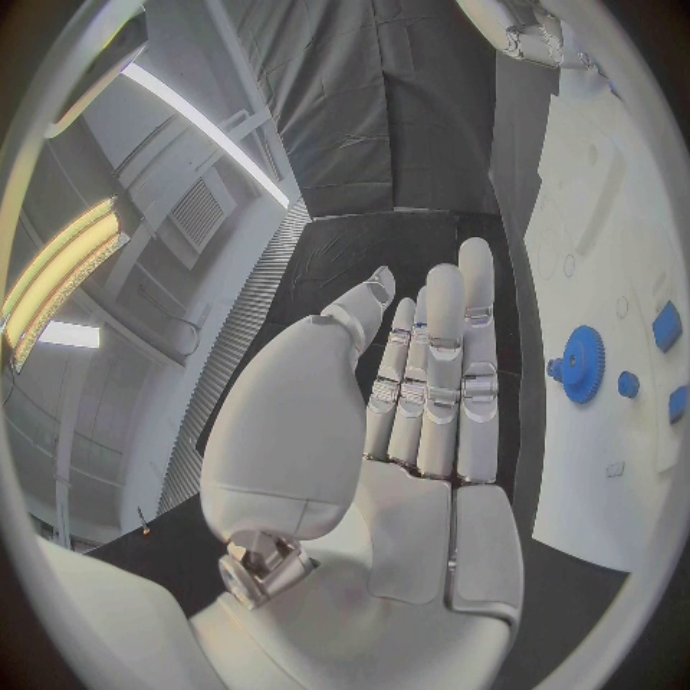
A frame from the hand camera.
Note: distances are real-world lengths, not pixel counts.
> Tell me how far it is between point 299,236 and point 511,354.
1406 mm
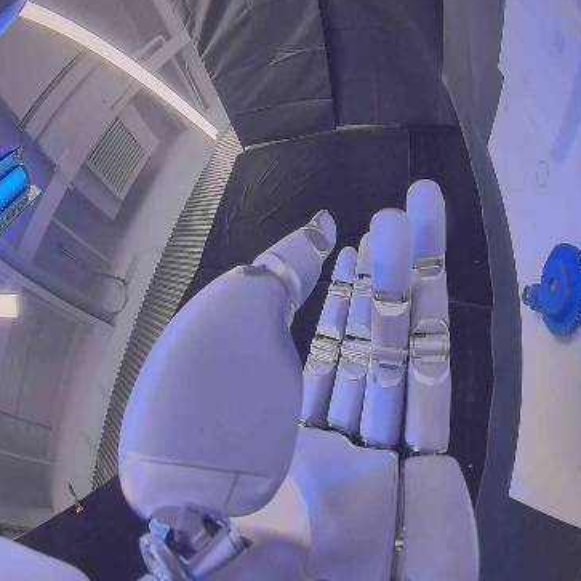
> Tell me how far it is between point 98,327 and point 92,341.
100 mm
